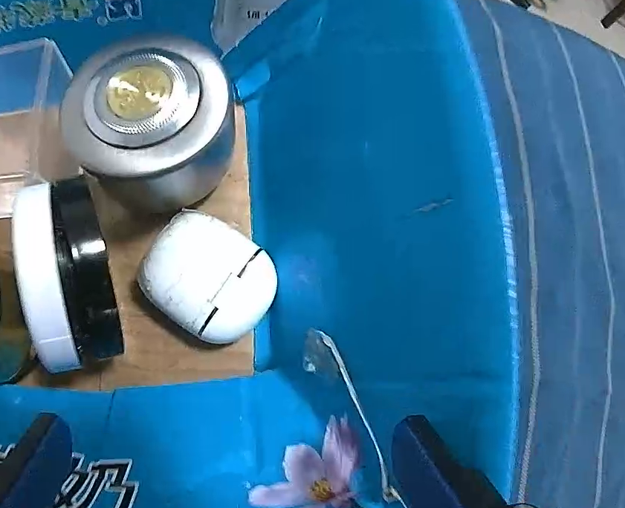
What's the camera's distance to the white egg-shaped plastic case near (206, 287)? Maybe 17 cm.
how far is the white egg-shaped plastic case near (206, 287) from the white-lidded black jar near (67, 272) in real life They're about 6 cm apart.
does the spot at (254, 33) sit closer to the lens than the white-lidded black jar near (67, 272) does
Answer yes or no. No
